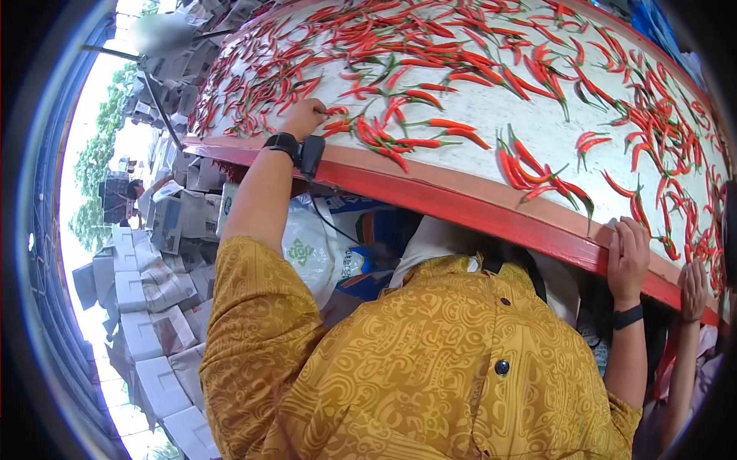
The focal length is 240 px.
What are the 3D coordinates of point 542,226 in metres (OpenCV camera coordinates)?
(0.228, -0.011, 0.282)

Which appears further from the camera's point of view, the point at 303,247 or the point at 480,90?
the point at 303,247

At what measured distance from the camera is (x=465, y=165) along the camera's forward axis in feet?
1.122

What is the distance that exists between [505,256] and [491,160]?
179mm

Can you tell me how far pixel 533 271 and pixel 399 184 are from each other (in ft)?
0.959

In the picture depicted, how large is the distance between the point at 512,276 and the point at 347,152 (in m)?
0.376

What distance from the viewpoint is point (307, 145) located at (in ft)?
1.123

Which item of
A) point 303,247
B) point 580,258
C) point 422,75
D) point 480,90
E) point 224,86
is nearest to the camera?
point 580,258

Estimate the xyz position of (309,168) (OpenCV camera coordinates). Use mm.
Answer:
(-114, -100, 340)

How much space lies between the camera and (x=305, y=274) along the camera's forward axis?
18.23 inches

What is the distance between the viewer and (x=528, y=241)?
29.1 cm

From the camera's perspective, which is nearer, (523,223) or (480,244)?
(523,223)

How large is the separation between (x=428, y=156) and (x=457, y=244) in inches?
7.35

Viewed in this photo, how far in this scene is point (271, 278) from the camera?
0.221 m

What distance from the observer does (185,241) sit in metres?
1.421

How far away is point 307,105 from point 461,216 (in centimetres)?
32.7

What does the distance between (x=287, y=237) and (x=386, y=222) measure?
42.6 cm

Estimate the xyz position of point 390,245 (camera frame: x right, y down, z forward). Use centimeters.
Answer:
(2.5, 4.3, 84.1)

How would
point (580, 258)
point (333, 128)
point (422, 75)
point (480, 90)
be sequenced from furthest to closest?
point (333, 128) → point (422, 75) → point (480, 90) → point (580, 258)

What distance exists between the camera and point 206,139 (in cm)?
64.4

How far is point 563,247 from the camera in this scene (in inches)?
10.65

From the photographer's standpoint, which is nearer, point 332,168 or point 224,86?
point 332,168

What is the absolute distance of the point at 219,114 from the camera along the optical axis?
61.5 centimetres
